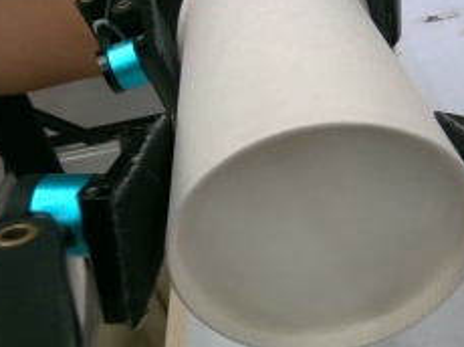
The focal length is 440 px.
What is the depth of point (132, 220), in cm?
7.9
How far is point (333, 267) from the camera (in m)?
0.083
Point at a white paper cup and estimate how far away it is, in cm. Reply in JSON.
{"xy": [325, 226], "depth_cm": 7.9}
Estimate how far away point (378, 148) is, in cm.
7.3
